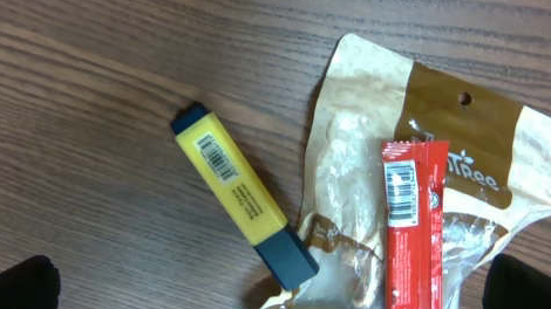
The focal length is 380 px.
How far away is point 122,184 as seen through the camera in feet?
0.728

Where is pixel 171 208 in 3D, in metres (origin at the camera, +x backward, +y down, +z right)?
(-0.227, 0.033, -0.062)

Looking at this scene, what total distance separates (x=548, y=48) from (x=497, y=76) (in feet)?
0.104

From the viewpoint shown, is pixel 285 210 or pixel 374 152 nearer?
pixel 374 152

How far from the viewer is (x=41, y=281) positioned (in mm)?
84

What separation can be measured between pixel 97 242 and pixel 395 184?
0.580ft

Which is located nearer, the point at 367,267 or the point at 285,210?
the point at 367,267

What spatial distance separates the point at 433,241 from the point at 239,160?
0.107 metres

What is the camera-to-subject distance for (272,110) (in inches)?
8.55

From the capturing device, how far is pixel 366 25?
8.24 inches

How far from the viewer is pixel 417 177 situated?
189mm

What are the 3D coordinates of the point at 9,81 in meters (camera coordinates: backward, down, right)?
(-0.204, -0.041, -0.148)

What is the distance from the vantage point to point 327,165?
0.667 feet

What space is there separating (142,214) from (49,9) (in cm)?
12.5

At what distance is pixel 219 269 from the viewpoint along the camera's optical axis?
0.780 feet

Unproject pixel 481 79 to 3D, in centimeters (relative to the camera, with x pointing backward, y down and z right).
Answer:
(-22.0, -4.3, 11.8)

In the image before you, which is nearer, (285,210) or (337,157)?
(337,157)

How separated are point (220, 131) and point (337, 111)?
0.205 feet

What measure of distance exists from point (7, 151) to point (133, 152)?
0.073 m

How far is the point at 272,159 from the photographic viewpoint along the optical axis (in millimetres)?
224

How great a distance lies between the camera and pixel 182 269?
0.237 m
